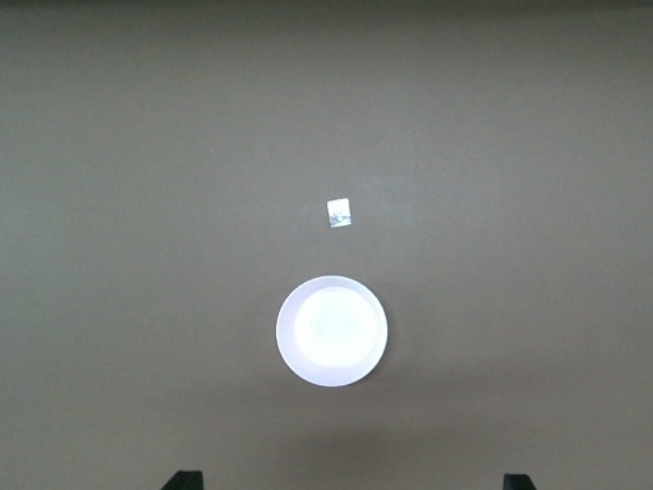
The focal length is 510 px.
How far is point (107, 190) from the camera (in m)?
0.577
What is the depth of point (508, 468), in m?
0.597
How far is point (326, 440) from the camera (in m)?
0.593
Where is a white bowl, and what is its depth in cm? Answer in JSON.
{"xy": [333, 319], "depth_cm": 58.7}
